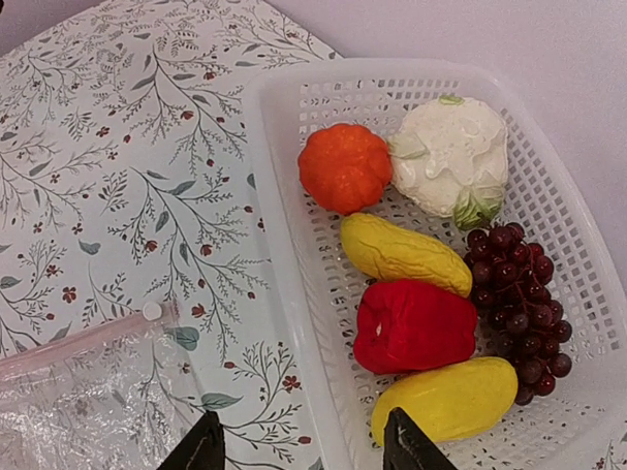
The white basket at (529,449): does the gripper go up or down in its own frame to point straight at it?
down
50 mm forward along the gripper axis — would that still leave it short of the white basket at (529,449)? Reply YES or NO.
NO
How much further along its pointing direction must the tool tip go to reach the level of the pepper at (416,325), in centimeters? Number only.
11.2
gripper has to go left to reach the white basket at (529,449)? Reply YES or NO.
NO
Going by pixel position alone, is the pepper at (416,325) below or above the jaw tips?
above
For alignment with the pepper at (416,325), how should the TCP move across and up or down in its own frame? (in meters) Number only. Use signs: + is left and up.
[-0.076, -0.052]
